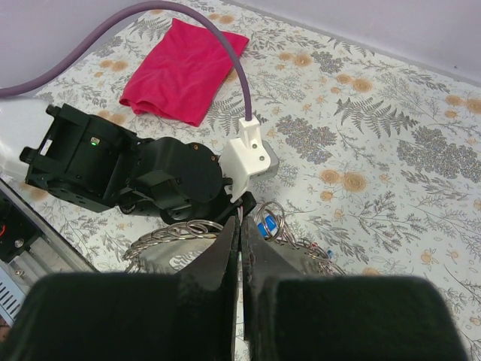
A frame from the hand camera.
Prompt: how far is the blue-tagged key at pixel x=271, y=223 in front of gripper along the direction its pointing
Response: around 174 mm

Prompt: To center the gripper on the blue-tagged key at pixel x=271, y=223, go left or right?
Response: right

